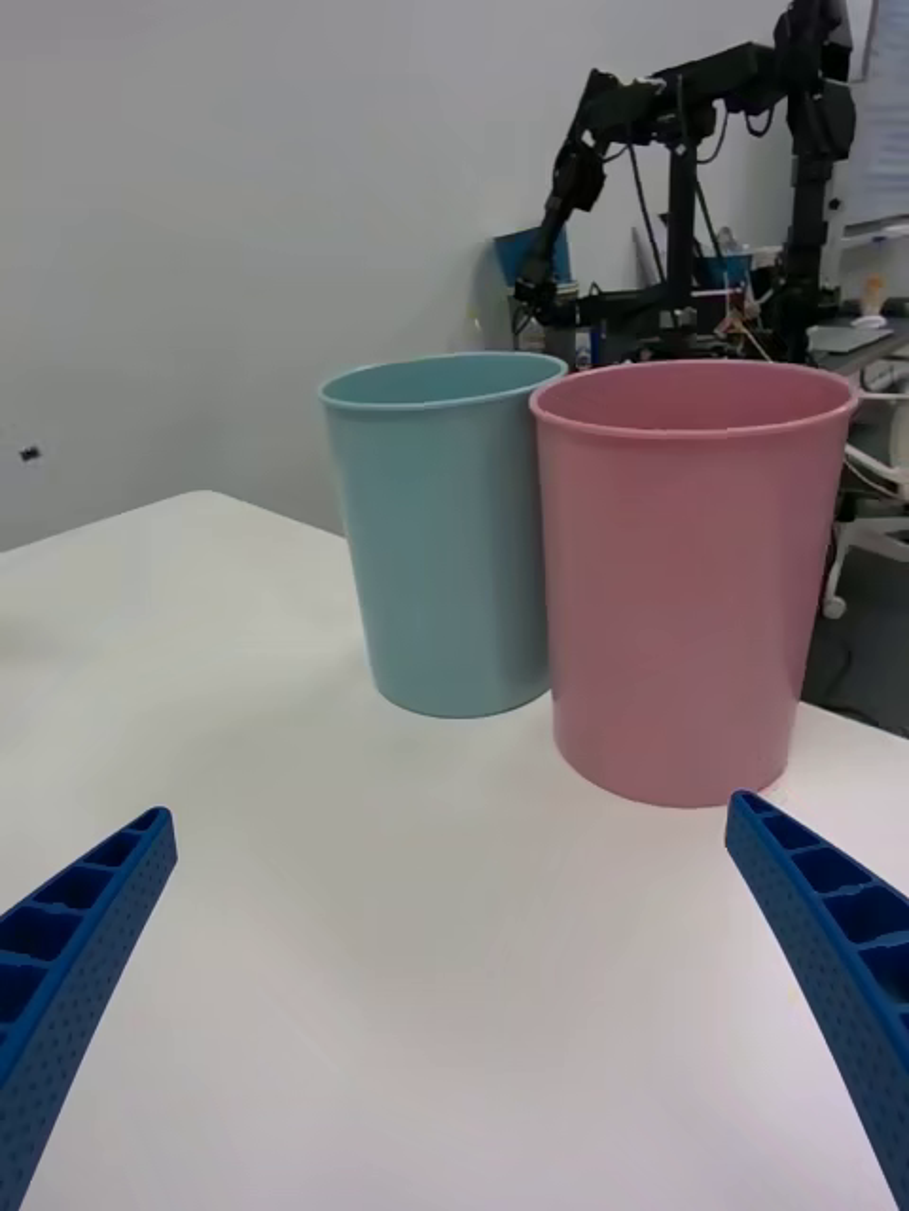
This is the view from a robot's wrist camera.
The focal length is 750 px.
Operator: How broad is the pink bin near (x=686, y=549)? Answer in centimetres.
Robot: 14.1
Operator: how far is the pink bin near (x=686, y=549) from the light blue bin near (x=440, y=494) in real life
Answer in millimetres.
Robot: 154
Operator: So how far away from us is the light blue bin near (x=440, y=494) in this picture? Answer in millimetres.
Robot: 443
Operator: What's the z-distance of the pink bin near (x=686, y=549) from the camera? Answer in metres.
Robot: 0.350
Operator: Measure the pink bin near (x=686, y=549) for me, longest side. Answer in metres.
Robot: 0.265
